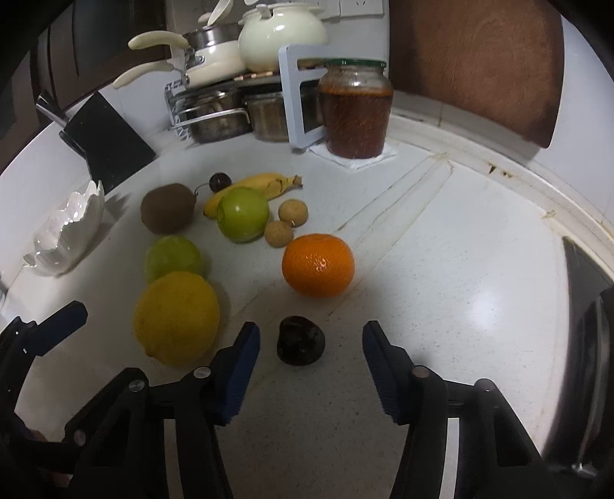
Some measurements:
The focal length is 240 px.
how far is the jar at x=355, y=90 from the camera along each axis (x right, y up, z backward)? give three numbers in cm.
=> [5.4, 20.7, -22.5]
